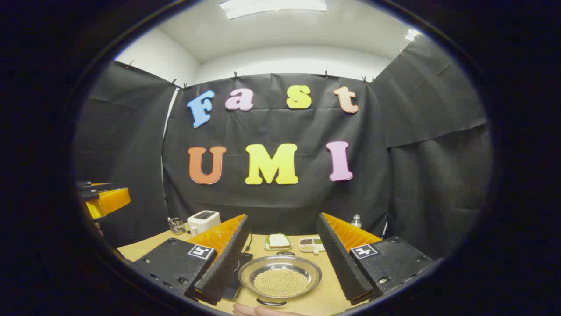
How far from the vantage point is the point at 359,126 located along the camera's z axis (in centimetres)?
95.0

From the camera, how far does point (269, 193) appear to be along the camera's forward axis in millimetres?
949

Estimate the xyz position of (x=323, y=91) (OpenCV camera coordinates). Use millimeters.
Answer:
(362, -692, 1056)

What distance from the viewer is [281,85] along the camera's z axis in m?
1.090

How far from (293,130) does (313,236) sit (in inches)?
32.97

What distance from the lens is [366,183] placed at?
0.897 metres

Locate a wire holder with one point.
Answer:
(176, 225)

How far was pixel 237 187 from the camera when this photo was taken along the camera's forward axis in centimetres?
96.2

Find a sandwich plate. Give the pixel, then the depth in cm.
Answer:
[278,240], 66.2 cm

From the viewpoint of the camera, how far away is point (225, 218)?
2.987 feet

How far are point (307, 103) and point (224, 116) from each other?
686mm

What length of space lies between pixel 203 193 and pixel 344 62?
2512 millimetres

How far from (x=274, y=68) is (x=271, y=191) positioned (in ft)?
5.334

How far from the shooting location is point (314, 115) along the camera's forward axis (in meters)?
1.029

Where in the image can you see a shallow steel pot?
(280, 276)

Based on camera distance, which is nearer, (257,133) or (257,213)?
(257,213)

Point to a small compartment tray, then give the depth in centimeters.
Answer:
(312, 244), 63.3 centimeters

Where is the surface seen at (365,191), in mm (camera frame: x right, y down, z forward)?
(618, 243, 889)

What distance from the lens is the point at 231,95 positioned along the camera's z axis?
3.485 ft
